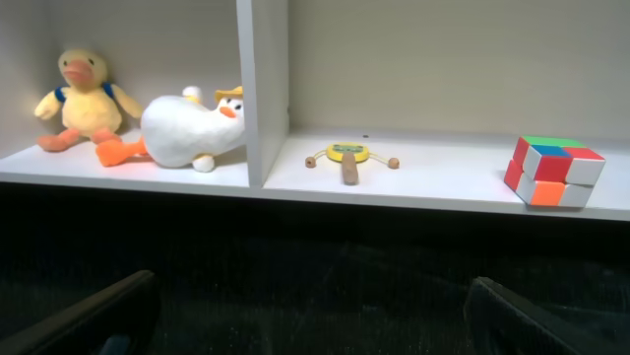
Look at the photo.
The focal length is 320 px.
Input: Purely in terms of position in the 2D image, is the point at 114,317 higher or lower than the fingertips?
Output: lower
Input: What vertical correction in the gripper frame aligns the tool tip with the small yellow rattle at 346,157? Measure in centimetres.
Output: 7 down
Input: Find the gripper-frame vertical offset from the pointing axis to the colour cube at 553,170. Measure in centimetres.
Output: 5 down
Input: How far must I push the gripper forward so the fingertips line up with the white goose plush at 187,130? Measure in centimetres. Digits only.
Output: 23
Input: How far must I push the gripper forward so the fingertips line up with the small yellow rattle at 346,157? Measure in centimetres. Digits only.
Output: 26
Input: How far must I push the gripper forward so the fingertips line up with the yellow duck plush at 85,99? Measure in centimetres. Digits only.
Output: 32
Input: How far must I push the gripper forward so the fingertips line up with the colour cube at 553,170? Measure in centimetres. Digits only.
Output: 18
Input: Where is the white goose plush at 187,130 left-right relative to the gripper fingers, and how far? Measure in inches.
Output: 5 left
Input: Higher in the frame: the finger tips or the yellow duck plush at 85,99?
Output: the yellow duck plush at 85,99
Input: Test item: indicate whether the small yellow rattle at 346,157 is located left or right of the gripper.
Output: right
